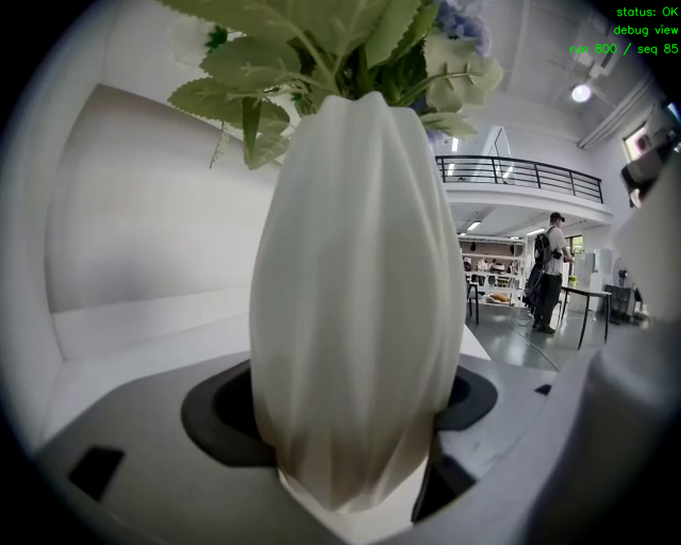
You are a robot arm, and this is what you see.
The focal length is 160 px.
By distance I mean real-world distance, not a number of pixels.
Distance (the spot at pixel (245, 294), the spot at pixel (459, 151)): 530.1 cm
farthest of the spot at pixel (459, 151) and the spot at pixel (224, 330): The spot at pixel (459, 151)
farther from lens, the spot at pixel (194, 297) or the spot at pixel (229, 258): The spot at pixel (229, 258)
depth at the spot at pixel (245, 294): 43.2 cm
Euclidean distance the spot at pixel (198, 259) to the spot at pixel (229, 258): 8.8 cm
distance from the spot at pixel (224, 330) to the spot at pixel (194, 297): 11.2 cm
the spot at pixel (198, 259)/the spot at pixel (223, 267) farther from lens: The spot at pixel (223, 267)
